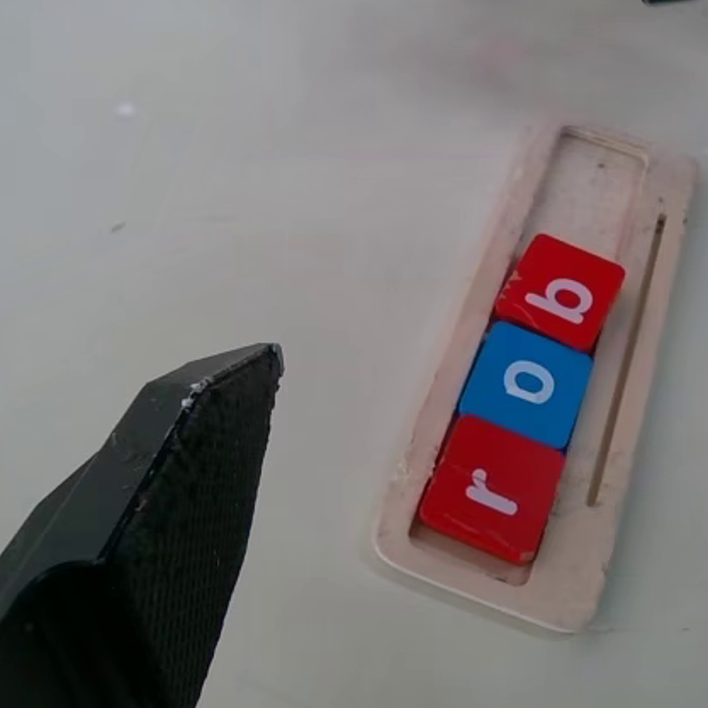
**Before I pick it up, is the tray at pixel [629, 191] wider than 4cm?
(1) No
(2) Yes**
2

